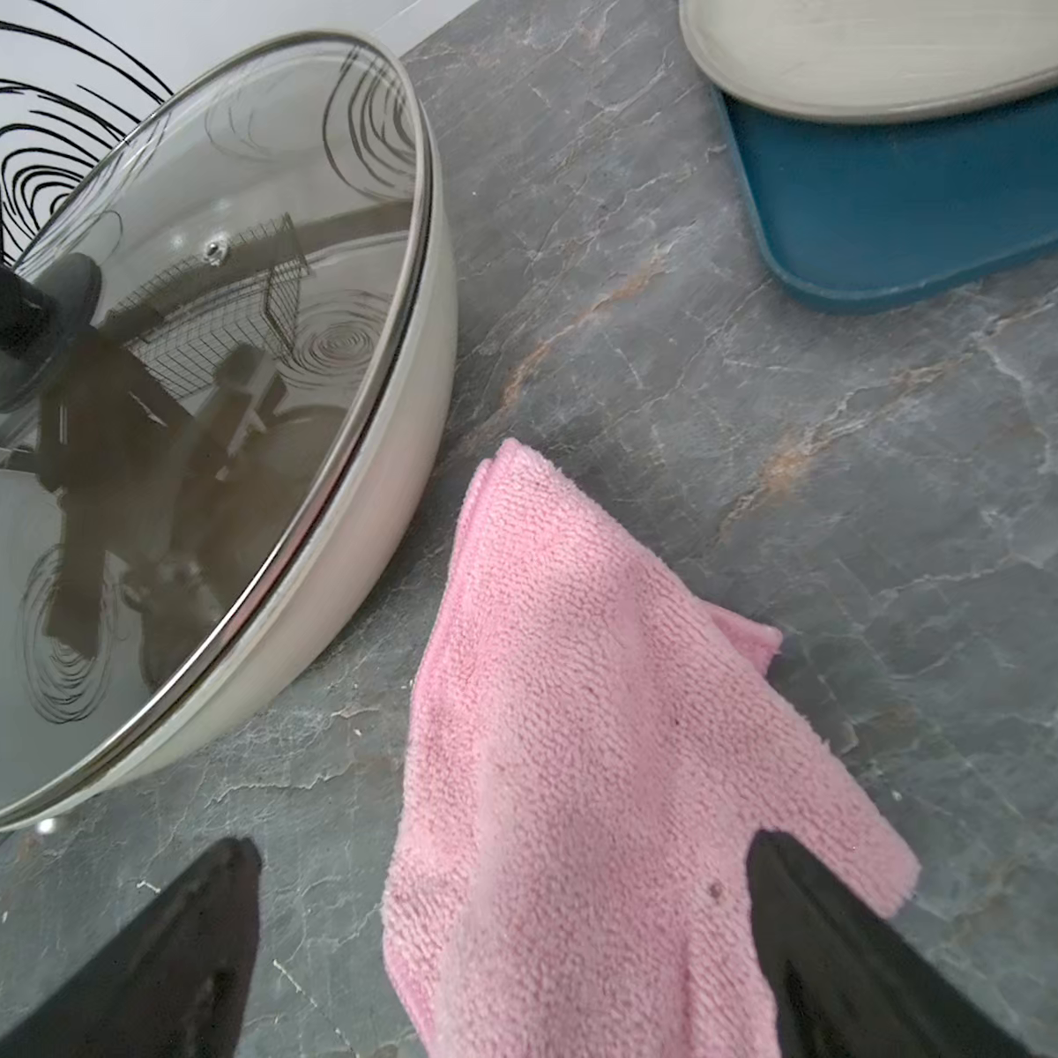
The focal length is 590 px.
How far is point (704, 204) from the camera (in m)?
0.239
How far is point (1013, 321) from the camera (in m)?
0.172
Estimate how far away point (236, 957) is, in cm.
8.7
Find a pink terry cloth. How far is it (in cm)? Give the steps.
Location: (606, 758)
Edges: (409, 739), (875, 807)
Size in pixels = sqrt((875 - 409)^2 + (807 - 739)^2) = 471 px
True size: about 12.2 cm
Depth = focal length * true size / size in pixels = 590 * 12.2 / 471 = 15.3 cm
